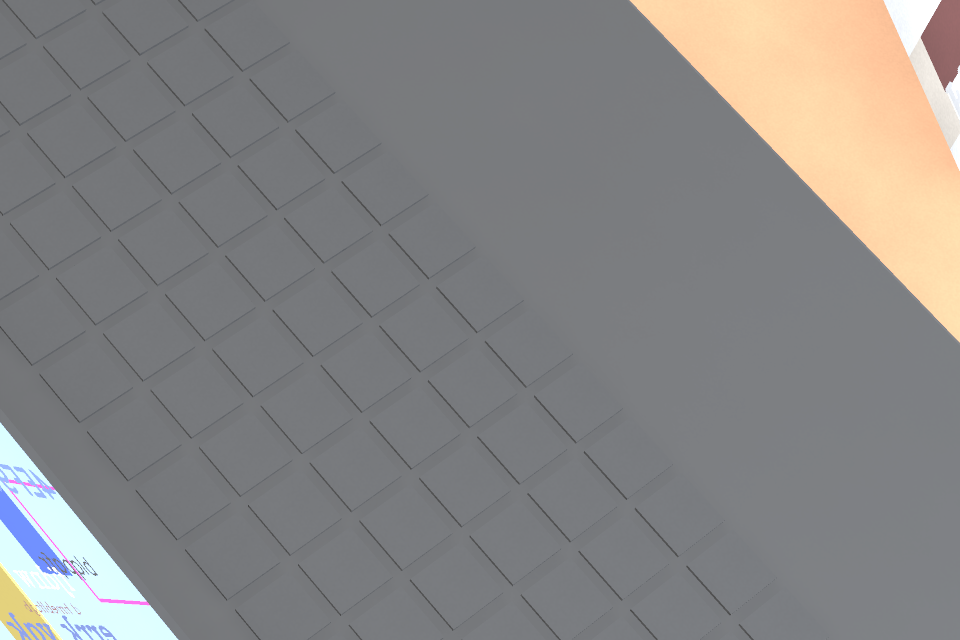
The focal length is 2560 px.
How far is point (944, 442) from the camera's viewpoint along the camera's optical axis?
654 mm

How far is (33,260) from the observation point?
2.075 feet

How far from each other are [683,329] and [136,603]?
0.163 m

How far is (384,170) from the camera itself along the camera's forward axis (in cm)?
66.2

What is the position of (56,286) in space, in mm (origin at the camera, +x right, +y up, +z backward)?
(-104, 8, -630)

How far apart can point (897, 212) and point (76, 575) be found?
261 millimetres

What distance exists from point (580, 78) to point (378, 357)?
105mm

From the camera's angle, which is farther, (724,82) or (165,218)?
(724,82)

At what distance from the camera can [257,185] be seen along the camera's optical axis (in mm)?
653

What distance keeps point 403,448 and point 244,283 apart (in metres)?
0.059

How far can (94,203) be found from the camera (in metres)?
0.642

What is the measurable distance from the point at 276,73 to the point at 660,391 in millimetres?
131

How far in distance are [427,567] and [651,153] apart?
0.450 feet

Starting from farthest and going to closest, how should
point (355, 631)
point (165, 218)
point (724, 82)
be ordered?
point (724, 82) → point (165, 218) → point (355, 631)

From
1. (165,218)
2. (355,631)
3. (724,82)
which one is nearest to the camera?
(355,631)

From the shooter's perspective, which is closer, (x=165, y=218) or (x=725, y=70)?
(x=165, y=218)

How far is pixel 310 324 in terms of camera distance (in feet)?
2.088

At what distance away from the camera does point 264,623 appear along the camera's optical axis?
0.597 m

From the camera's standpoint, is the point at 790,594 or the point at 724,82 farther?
the point at 724,82

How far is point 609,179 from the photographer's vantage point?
2.211 ft

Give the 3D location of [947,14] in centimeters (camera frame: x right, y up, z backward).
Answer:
(12.8, 8.3, -69.9)

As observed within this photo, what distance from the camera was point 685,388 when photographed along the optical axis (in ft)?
2.126

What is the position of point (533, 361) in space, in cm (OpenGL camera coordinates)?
(1.3, -1.0, -64.3)
